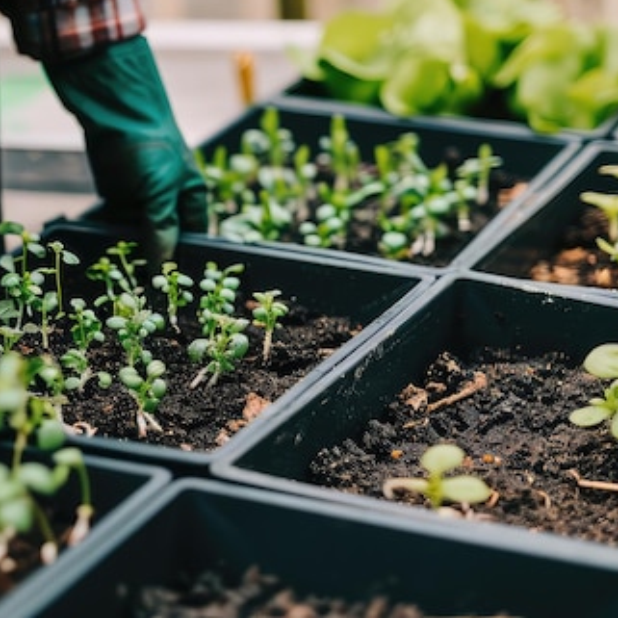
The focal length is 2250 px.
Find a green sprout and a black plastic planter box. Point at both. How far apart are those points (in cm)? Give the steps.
Green sprout: pixel (441, 480), depth ≈ 149.7 cm
Black plastic planter box: pixel (260, 272), depth ≈ 183.9 cm
Difference across the image ≈ 17.5 cm
Depth difference = 183.9 − 149.7 = 34.2 cm
Straight-line distance = √(difference across the image² + depth difference²) = √(17.5² + 34.2²) = 38.4 cm
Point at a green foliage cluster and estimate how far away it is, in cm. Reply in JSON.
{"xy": [480, 54], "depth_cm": 234.4}
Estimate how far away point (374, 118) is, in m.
2.259
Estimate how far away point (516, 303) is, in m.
1.749
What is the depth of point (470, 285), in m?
1.758
